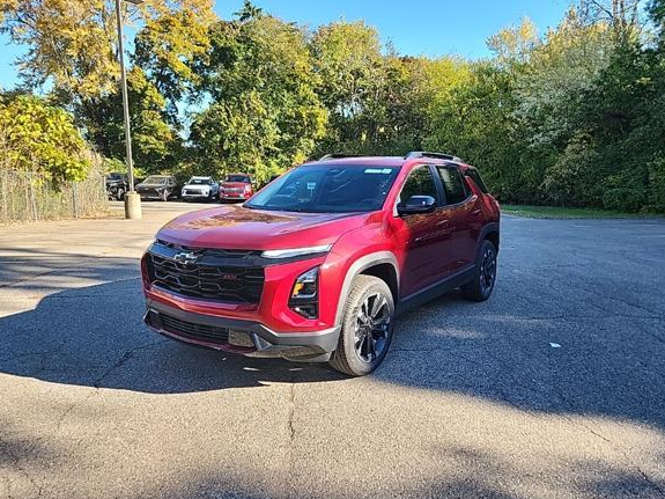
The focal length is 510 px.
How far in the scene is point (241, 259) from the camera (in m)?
3.51

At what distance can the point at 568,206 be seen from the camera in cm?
2361

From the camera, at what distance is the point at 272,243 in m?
3.49

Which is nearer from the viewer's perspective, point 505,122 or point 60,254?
point 60,254

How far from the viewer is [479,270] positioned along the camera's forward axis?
20.0 feet

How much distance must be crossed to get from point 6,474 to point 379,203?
3.16 meters

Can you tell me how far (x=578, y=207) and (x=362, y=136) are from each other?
895 inches

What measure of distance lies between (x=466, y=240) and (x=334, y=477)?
11.8ft

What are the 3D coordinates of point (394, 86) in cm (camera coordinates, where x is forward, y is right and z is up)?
(4152, 506, 1317)

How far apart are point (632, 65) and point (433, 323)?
70.1 feet

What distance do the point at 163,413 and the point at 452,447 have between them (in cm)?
188

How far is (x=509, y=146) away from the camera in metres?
26.8

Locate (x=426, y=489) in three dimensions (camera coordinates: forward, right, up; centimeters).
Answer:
(260, 48, -122)

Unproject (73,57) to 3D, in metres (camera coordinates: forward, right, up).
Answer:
(27.15, -13.43, 9.96)

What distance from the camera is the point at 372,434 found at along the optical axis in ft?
10.3

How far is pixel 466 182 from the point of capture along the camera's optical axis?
611 centimetres

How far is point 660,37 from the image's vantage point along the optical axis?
21046 mm

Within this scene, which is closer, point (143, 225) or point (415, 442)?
point (415, 442)

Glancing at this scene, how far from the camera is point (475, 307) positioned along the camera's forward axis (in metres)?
6.02

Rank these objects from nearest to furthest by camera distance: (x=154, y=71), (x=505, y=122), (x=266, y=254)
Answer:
(x=266, y=254) < (x=505, y=122) < (x=154, y=71)

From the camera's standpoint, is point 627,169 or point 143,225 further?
point 627,169

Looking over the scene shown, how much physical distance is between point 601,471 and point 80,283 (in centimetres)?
689

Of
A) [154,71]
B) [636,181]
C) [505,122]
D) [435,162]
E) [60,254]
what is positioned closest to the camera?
[435,162]
